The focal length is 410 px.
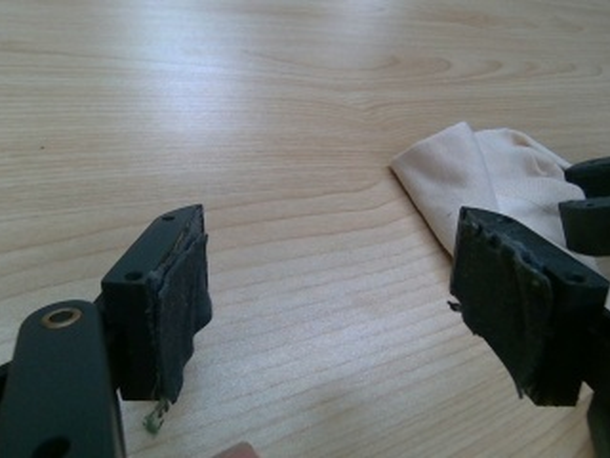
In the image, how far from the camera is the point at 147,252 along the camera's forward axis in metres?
0.073

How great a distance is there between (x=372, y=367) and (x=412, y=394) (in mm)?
14

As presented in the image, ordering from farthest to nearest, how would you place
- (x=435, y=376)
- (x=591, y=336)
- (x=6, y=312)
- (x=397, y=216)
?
(x=397, y=216) → (x=435, y=376) → (x=6, y=312) → (x=591, y=336)

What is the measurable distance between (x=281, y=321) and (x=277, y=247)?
2.8 centimetres

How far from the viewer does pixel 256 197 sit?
0.153 m

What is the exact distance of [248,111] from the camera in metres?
0.182

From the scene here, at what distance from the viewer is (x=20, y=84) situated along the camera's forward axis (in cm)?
15.1

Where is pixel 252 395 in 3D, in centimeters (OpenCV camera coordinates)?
(-1.4, 4.4, 10.9)

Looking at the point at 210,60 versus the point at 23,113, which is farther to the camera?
the point at 210,60

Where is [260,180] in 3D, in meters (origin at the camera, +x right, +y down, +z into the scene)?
(-0.017, -0.019, 0.159)

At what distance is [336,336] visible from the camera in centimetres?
12.8

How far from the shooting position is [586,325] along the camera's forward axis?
0.068 meters

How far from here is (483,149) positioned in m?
0.205

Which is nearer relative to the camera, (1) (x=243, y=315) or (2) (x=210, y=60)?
(1) (x=243, y=315)

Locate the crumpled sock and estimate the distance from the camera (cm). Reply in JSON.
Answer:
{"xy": [479, 172], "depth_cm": 17.4}

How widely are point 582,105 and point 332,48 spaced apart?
0.184 m

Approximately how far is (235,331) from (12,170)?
0.293 feet

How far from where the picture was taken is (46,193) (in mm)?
127
